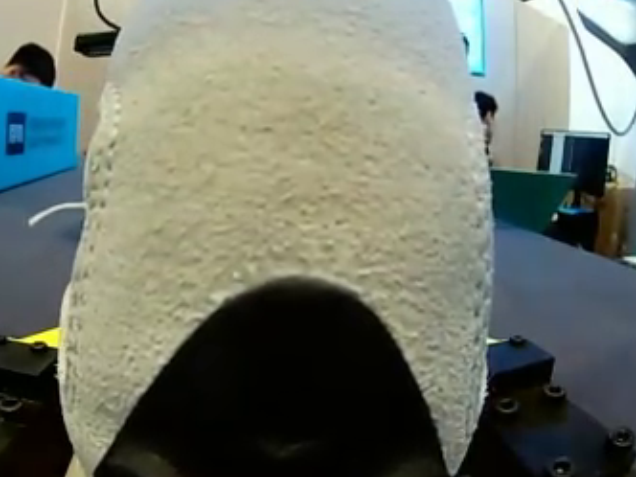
Estimate, in the real 3D scene, the distance from point x=508, y=39 to point x=368, y=301. Tell me briefly.
That's roughly 271.5 cm.
Report the depth value at point x=159, y=46. Tell me briefly.
Close to 6.1 cm.
Give the depth of point x=424, y=215 relative to the camera. Tell me briefly.
Roughly 6.4 cm.
Is the distance from the camera to point x=562, y=41 greater than the distance to point x=121, y=219?
yes
How far away does point x=368, y=301 sit from the point where this was shot? Tell me briefly.
Approximately 6.1 cm.
What is the distance between point x=121, y=219 and point x=159, y=46, measured point to point? Tell me briefly.
It comes to 3.1 cm.
